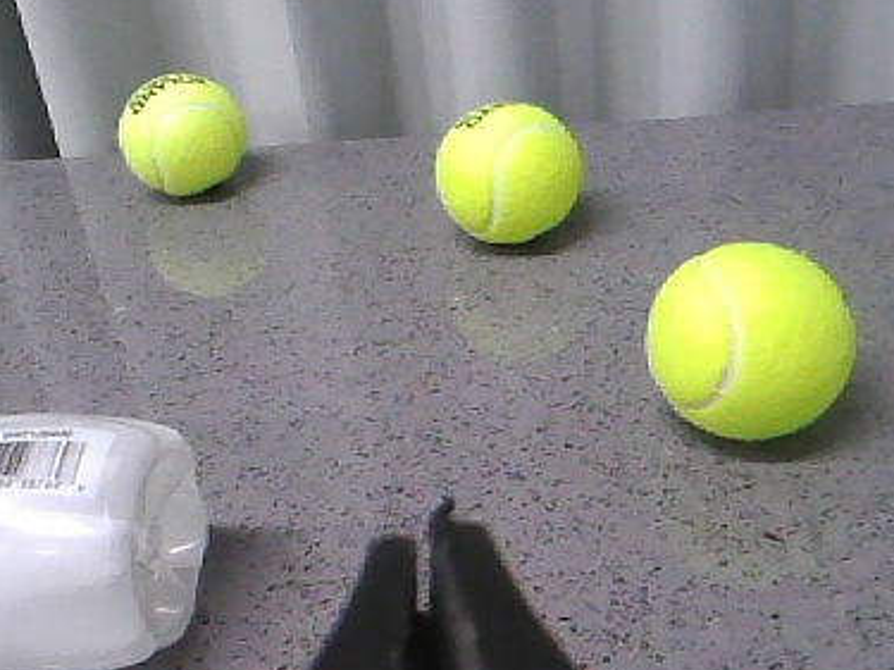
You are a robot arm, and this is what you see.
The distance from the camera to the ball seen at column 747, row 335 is 36.8 centimeters.
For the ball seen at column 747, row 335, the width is 6.5 centimeters.
